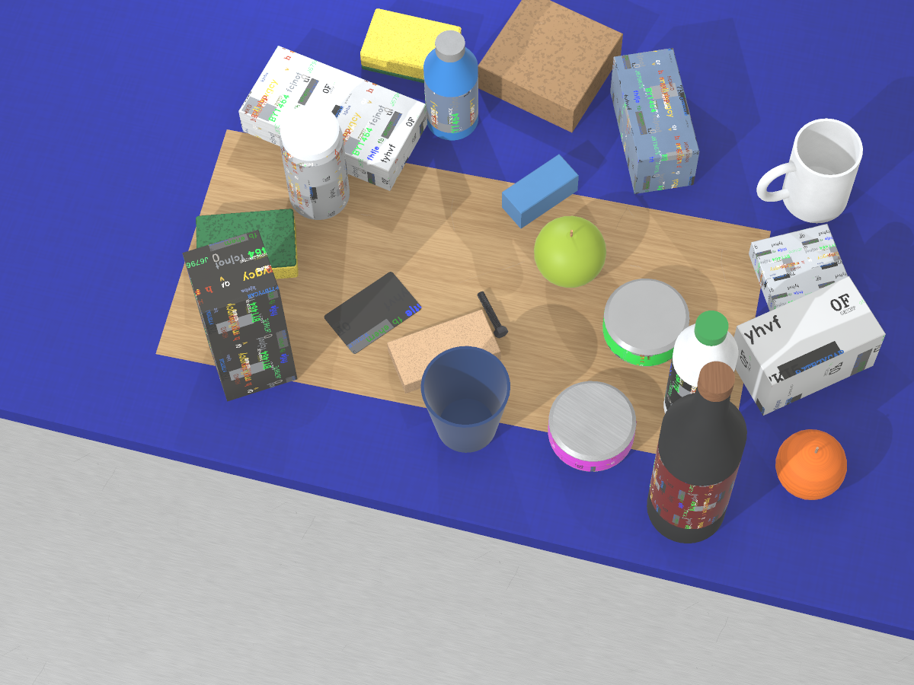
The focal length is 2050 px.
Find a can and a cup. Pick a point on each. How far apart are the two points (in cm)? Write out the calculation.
Can: pixel (592, 426), depth: about 198.8 cm
Cup: pixel (465, 396), depth: about 203.3 cm
Gap in the image plane: about 12.5 cm
Depth gap = 203.3 - 198.8 = 4.5 cm
Total distance = sqrt(gap in the image plane^2 + depth gap^2) = sqrt(12.5^2 + 4.5^2) = 13.3 cm
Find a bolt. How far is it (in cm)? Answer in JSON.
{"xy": [492, 316], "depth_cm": 206.9}
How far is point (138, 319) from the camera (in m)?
2.08
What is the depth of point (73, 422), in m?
2.04
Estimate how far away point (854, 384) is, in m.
2.04
